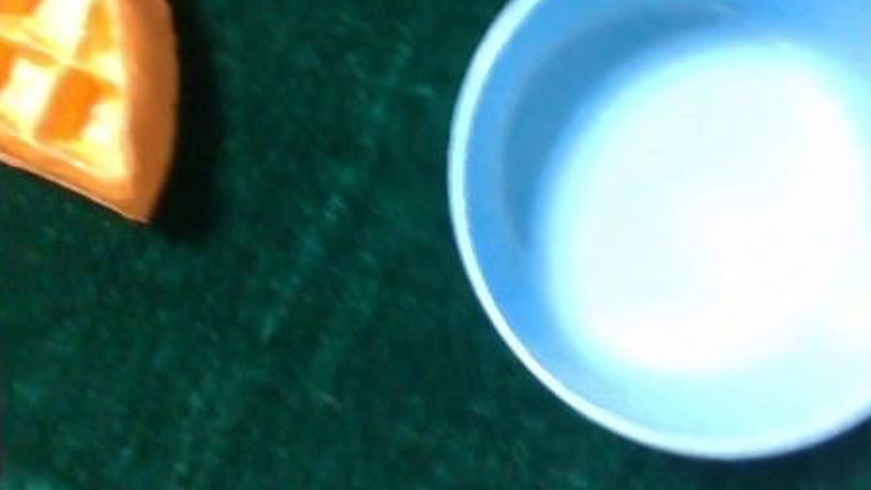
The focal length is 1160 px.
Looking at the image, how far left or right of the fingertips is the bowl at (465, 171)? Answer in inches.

Right by 0.4 inches

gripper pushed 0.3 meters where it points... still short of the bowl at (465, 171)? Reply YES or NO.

NO

